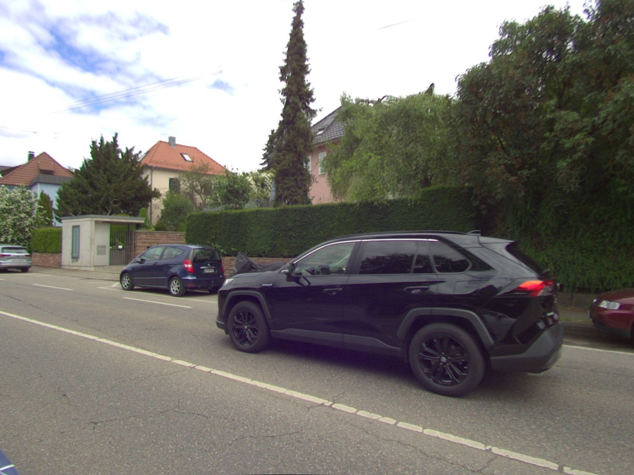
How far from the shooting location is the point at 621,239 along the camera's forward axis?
30.1 ft

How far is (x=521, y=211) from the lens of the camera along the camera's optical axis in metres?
9.95

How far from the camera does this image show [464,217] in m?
10.9

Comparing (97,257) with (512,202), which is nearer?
(512,202)

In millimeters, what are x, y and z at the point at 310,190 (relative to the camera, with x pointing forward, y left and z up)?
(17200, 276, 1987)

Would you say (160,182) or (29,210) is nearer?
(29,210)

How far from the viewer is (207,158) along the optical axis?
138 feet

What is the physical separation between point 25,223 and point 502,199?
29.7 meters

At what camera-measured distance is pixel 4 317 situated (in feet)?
24.9

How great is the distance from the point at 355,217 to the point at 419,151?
2677 mm

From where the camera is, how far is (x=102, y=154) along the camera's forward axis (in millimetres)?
29774

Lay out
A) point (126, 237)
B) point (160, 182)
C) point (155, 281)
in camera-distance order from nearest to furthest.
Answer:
point (155, 281)
point (126, 237)
point (160, 182)

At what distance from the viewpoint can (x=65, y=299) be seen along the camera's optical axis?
34.8 ft

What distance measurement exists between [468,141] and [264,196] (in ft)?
89.8

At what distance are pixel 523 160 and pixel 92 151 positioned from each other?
1184 inches

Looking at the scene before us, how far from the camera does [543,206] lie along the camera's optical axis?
32.7 ft

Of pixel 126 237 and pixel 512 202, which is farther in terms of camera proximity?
pixel 126 237

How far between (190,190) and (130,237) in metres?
11.9

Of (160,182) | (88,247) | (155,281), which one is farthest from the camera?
(160,182)

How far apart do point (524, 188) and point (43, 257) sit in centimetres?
2616

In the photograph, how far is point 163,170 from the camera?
35.6 m

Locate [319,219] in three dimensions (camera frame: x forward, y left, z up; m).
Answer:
(13.28, -0.09, 0.59)

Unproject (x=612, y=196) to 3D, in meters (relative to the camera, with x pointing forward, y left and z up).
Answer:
(9.63, -6.77, 0.93)
